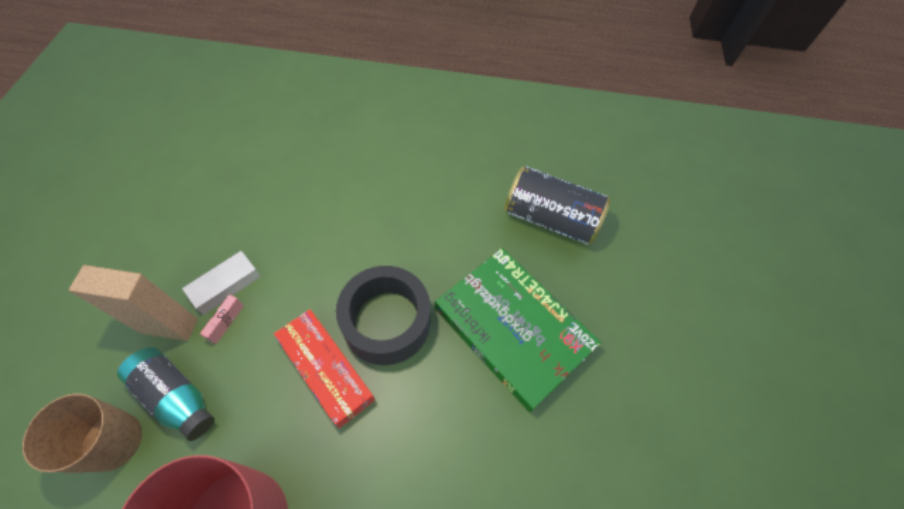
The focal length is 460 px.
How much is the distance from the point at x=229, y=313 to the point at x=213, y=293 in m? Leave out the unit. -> 0.032
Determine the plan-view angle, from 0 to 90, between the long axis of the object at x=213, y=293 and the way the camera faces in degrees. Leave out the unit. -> 44
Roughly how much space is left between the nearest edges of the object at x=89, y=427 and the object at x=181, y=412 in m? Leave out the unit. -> 0.016
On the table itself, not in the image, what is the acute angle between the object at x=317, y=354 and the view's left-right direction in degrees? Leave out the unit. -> 50
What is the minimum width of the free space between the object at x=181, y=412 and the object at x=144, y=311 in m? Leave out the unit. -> 0.018
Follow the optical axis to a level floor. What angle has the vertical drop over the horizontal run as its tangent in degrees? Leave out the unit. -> 61
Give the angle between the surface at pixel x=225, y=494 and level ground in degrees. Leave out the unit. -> 0
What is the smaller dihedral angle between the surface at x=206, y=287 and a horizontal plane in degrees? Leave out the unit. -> 0
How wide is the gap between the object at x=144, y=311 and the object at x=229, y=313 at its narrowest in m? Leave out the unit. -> 0.023
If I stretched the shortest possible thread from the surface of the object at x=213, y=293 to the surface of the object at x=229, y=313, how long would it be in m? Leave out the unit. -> 0.011
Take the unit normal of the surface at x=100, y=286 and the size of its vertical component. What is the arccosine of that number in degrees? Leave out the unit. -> 1
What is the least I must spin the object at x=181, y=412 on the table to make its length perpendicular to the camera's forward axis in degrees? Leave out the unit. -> 39
